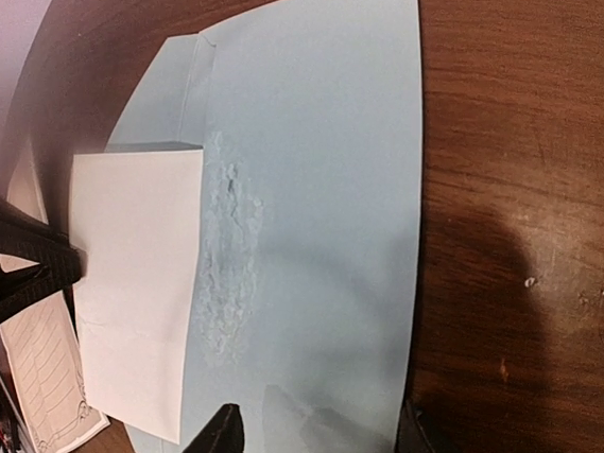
Tell me how far it is between the point at 473,2 and the point at 37,91. In inches, please. Reply in plain English. Answer: The distance from the point at 473,2 to the point at 37,91 is 17.2 inches.
Which one is less deep in the scene, the point at 547,341 or the point at 241,181? Reply in plain English. Answer: Between the point at 241,181 and the point at 547,341, the nearer to the camera turns out to be the point at 547,341.
Would you say the point at 41,28 or the point at 473,2 is farther from the camera? Reply in plain English. Answer: Between the point at 41,28 and the point at 473,2, the greater distance from the camera belongs to the point at 41,28.
